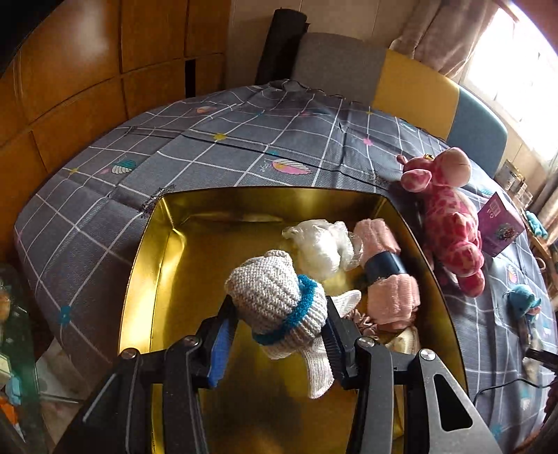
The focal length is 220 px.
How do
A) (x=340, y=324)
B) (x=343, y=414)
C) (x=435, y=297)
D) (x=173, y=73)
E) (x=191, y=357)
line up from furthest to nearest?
(x=173, y=73), (x=435, y=297), (x=343, y=414), (x=340, y=324), (x=191, y=357)

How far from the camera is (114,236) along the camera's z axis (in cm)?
22.4

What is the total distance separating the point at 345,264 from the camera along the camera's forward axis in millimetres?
206

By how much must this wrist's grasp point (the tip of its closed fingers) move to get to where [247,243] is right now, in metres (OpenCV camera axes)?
(-0.032, -0.035, 0.109)

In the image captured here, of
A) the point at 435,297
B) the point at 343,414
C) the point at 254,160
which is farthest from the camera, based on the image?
the point at 254,160

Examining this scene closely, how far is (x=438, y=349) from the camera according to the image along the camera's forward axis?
0.149 m

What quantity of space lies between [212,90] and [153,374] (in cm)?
133.1

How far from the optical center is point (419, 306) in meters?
0.185

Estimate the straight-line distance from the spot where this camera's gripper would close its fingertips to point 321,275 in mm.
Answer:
69

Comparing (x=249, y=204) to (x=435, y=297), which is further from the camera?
(x=249, y=204)

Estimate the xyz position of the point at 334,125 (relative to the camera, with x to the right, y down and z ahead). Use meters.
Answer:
(0.151, -0.313, 0.490)

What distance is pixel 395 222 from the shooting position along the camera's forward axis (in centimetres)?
23.1

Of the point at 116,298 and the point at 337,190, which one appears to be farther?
the point at 337,190

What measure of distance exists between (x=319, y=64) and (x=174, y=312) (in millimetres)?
1022

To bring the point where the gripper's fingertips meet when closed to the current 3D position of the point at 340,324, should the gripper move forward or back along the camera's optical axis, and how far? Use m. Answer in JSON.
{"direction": "back", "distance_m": 0.041}

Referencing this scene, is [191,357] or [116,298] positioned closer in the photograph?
[191,357]

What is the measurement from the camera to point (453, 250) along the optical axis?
19.1cm

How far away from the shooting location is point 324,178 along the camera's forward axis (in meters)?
0.338

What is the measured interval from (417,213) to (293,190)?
25.6 cm

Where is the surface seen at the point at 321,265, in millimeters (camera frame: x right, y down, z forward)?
(39, 19, 182)

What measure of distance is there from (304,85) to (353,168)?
687 mm

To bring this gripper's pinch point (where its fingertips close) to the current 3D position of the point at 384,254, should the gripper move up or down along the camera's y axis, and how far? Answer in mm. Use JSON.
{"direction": "up", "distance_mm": 24}

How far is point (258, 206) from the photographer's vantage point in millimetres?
247

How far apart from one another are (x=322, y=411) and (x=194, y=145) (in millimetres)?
457

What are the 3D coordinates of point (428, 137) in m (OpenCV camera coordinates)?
(0.584, -0.412, 0.597)

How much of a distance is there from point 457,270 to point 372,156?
343mm

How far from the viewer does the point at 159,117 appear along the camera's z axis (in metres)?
0.474
